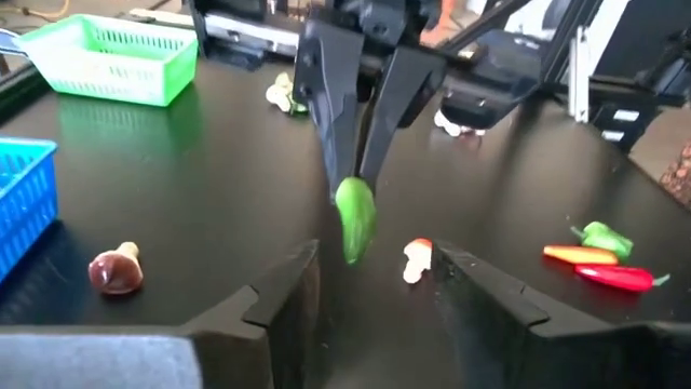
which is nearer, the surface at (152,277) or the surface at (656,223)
The surface at (152,277).
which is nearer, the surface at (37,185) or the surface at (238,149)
The surface at (37,185).
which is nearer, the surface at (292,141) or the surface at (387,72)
The surface at (387,72).
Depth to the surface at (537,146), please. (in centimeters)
Approximately 45.9 cm.
